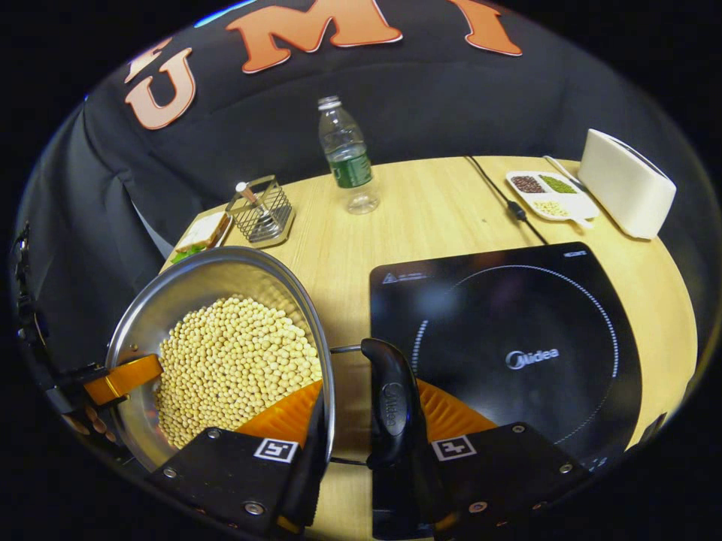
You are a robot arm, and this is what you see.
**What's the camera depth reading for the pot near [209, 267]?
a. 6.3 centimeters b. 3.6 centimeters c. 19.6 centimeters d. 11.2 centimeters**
c. 19.6 centimeters

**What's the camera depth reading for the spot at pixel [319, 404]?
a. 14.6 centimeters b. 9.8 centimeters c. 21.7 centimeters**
b. 9.8 centimeters

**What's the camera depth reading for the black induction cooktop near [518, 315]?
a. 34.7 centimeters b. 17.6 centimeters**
b. 17.6 centimeters

